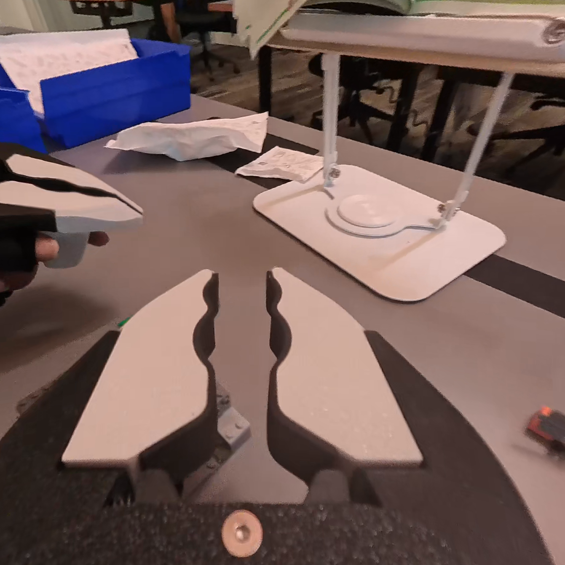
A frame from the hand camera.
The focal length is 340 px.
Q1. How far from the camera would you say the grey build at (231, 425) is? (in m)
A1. 0.191

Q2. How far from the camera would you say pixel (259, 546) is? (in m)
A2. 0.047

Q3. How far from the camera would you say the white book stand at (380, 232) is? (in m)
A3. 0.353

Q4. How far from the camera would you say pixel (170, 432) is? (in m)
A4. 0.064

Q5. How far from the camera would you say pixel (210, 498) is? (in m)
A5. 0.176

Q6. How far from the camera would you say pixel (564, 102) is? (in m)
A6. 1.903

